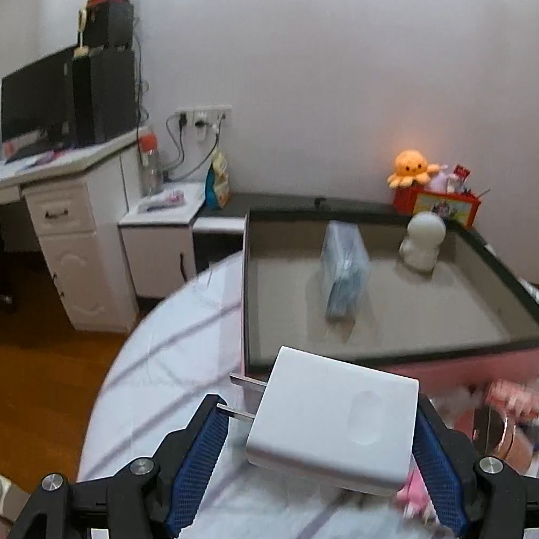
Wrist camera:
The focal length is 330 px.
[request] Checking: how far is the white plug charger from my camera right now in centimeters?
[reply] 9.3 cm
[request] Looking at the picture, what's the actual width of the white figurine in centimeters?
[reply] 4.4 cm
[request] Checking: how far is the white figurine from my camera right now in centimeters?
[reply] 36.3 cm
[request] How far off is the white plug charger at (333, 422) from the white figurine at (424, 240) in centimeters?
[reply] 31.9 cm
